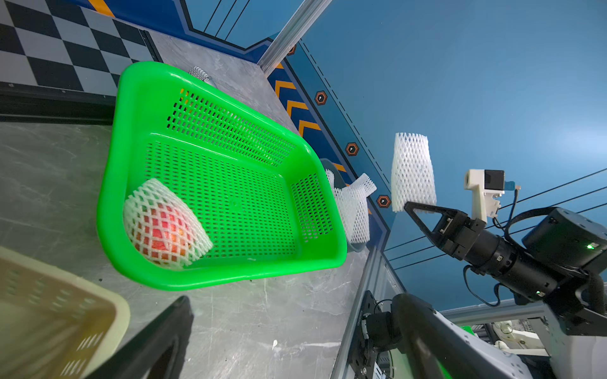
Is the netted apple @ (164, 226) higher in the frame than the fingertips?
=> Yes.
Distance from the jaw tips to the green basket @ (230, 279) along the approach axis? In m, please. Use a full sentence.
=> Depth-wise, along the approach, the green basket @ (230, 279) lies in front of the fingers by 0.086 m.
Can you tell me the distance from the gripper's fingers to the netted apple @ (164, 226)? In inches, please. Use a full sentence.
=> Right now, the netted apple @ (164, 226) is 7.1 in from the gripper tips.
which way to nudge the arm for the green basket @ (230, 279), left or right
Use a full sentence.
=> To grasp the green basket @ (230, 279), the jaws have to slide left.
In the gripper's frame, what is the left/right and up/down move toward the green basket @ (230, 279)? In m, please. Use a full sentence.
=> To line the gripper up with the green basket @ (230, 279) in its own frame, it should move 0.066 m to the left and 0.083 m down.
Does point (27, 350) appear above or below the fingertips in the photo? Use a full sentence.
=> Point (27, 350) appears below the fingertips in the photo.
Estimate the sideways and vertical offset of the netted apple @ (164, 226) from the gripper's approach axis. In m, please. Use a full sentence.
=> Aligning the claw with the netted apple @ (164, 226) in the gripper's own frame takes 0.134 m to the left and 0.043 m down.
